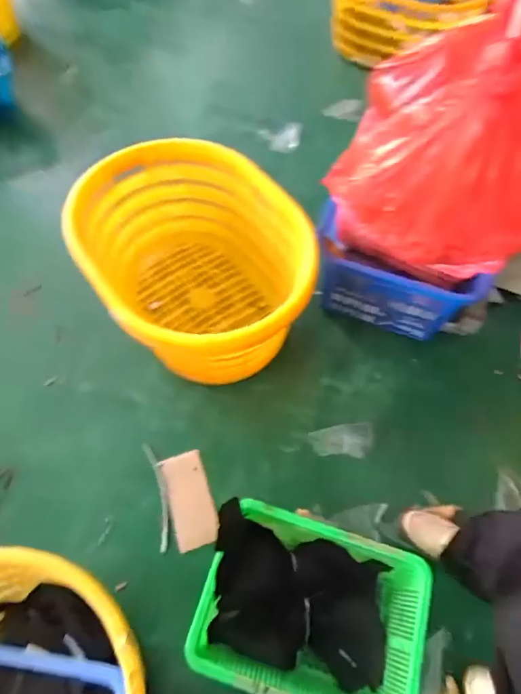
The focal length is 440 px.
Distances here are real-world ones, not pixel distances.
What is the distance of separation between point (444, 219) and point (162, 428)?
0.778 metres

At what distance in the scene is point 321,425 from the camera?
113.5cm

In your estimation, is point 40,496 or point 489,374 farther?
point 489,374

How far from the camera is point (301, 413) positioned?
1.149 metres

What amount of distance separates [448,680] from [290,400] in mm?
656

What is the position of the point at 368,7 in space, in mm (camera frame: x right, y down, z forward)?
(444, -1401, 1809)

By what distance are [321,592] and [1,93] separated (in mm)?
2122

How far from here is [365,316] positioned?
48.78 inches

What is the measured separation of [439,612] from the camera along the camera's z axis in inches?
35.80

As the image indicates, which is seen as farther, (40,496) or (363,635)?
(40,496)

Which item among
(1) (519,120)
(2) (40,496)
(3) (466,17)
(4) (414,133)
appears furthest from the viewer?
(3) (466,17)

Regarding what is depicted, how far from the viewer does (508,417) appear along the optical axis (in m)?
1.177

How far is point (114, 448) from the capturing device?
1.082 metres

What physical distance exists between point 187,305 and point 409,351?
25.07 inches

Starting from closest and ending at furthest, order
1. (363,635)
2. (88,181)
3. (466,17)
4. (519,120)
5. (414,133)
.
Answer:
(519,120), (414,133), (363,635), (88,181), (466,17)

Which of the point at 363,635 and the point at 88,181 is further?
the point at 88,181

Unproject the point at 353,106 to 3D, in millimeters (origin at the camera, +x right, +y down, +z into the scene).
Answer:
(394, -1016, 1852)

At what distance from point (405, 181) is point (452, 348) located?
664 mm

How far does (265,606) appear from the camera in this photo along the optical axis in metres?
0.821

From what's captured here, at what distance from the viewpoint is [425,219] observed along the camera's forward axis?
28.98 inches

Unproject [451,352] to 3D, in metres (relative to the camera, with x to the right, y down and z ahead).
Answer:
(0.535, 0.016, 1.229)

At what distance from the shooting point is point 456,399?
3.941 feet

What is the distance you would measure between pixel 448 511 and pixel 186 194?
3.511ft
